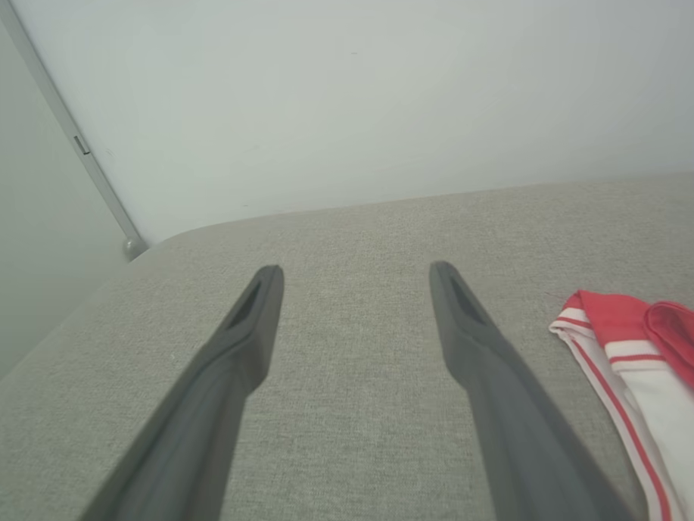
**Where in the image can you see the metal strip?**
(x=77, y=141)

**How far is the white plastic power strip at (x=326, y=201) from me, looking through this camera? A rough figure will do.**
I can't spot any white plastic power strip.

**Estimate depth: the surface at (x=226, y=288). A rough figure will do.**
Roughly 14 inches.

